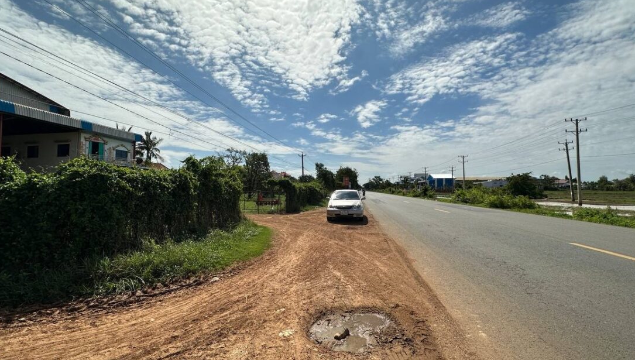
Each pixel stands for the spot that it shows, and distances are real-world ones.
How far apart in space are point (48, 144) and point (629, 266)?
29235 mm

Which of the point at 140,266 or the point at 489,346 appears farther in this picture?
the point at 140,266

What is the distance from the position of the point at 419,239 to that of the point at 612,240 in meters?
5.33

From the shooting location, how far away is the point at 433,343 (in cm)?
330

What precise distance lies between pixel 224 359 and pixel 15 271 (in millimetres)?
4749

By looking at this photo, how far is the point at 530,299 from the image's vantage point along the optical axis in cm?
449

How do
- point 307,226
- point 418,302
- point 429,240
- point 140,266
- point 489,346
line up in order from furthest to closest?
point 307,226
point 429,240
point 140,266
point 418,302
point 489,346

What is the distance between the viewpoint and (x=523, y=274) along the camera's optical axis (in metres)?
5.69

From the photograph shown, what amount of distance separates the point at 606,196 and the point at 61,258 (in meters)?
75.3

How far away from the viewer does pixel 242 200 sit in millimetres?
33047

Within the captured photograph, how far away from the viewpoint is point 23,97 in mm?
22128

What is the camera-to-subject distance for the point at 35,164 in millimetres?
20560

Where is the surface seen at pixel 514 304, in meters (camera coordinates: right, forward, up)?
(2.82, 4.33, -1.79)

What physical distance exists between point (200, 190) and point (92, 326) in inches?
267

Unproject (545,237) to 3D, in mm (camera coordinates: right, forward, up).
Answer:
(7122, 9424, -1795)

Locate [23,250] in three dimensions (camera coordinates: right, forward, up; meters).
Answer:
(-5.15, 5.00, -1.23)

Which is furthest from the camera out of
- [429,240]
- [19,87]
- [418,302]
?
[19,87]

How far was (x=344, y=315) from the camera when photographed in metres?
4.00

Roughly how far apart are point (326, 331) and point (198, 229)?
725 centimetres

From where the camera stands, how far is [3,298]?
14.3ft

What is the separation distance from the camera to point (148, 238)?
7.12 m

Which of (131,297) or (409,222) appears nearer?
(131,297)
